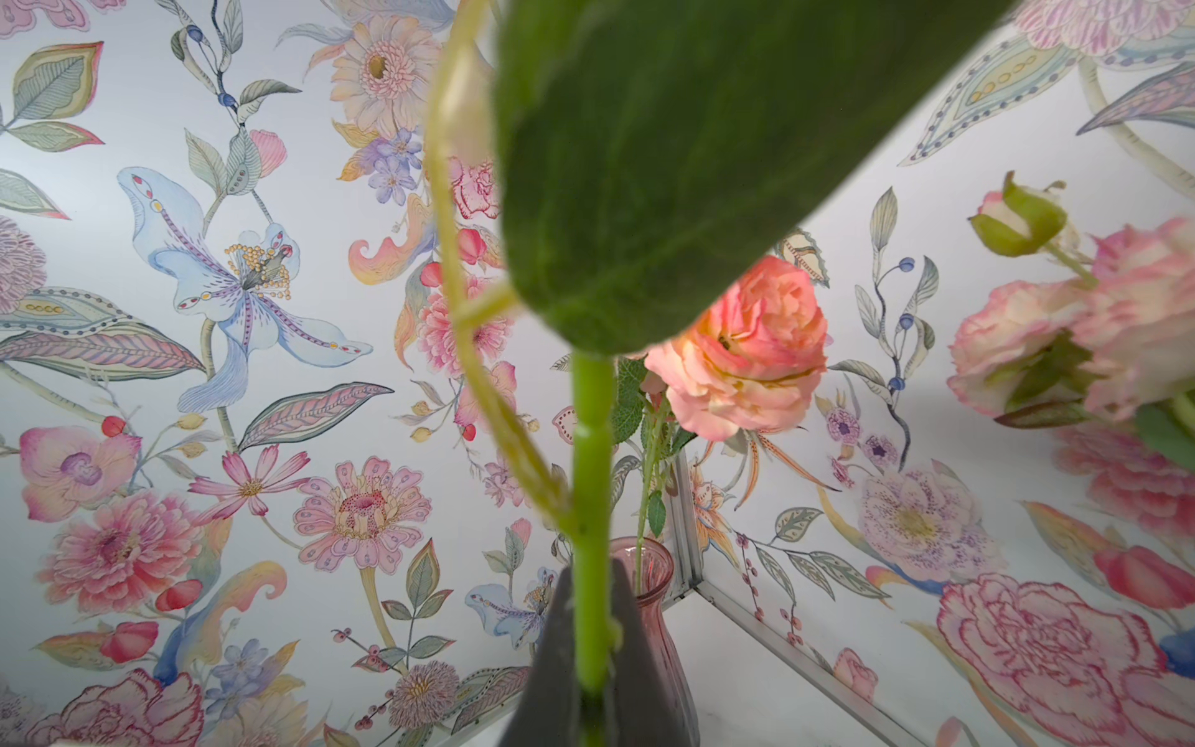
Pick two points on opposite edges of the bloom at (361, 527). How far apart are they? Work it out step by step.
Actual span: about 12.3 cm
Opposite edges: (360, 568), (364, 466)
Apparent span = sqrt((364 - 360)^2 + (568 - 466)^2) = 102 px
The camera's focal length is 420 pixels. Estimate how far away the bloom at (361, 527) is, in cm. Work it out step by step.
Distance from the camera = focal length * actual span / apparent span = 420 * 12.3 / 102 = 50.6 cm
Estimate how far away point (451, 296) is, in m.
0.54
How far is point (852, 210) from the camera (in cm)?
40.0
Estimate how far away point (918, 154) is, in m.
0.35
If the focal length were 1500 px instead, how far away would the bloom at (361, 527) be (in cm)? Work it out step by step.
Distance from the camera = focal length * actual span / apparent span = 1500 * 12.3 / 102 = 180.9 cm
